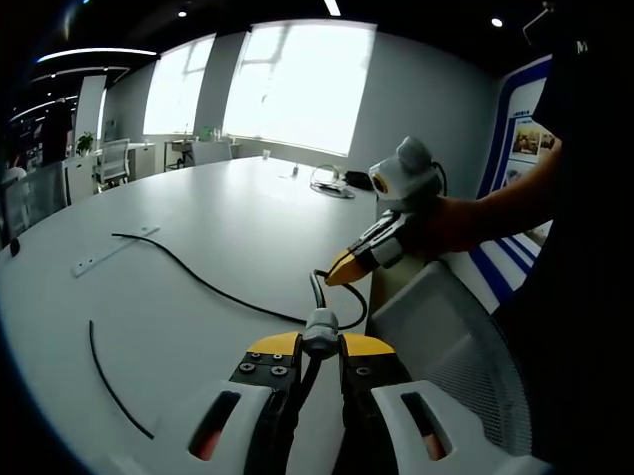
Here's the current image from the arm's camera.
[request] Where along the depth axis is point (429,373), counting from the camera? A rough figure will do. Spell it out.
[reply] Twenty-one centimetres.
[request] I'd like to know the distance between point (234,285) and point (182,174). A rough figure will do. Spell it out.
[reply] Ninety-nine centimetres.
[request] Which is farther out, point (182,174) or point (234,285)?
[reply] Point (182,174).
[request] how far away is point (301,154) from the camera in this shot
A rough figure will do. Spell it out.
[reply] Two hundred fifty-three centimetres.
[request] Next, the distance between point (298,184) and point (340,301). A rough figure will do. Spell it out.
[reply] Ninety-one centimetres.
